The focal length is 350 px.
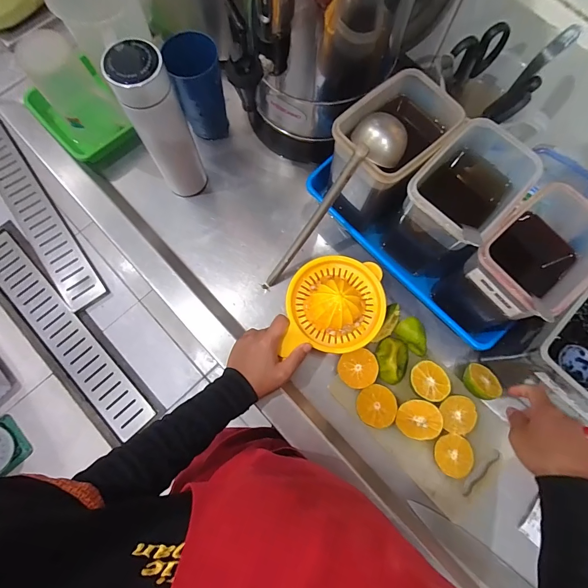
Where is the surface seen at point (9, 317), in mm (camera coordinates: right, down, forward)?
(-1003, 82, 1224)

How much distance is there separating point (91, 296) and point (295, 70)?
3.735ft

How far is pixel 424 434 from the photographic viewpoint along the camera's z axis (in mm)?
459

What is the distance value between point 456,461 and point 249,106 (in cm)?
52.8

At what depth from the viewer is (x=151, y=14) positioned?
569 mm

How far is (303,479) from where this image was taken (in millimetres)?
314

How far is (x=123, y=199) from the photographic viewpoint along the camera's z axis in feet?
1.81

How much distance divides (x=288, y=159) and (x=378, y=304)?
0.30 m

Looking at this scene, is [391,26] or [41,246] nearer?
[391,26]

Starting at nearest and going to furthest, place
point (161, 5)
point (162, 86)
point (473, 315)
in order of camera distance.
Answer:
point (162, 86) → point (473, 315) → point (161, 5)

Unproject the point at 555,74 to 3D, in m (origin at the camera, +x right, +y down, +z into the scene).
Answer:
(0.357, -0.300, 0.475)

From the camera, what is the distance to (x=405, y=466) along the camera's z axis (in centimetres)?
47.4

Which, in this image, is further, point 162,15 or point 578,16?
point 162,15

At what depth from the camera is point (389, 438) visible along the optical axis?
1.583 ft

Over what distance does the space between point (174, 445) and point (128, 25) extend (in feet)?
1.75

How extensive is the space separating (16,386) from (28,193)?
691mm

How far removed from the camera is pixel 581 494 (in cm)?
32.0

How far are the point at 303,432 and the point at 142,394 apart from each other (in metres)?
0.96

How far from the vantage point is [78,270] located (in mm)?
1271

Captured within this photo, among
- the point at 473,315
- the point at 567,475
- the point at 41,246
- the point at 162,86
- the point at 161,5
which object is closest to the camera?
the point at 567,475

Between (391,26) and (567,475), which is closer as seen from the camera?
(567,475)

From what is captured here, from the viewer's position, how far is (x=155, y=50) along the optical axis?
14.28 inches

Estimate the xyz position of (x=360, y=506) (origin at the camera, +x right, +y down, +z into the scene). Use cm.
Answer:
(5.4, 17.3, 28.2)
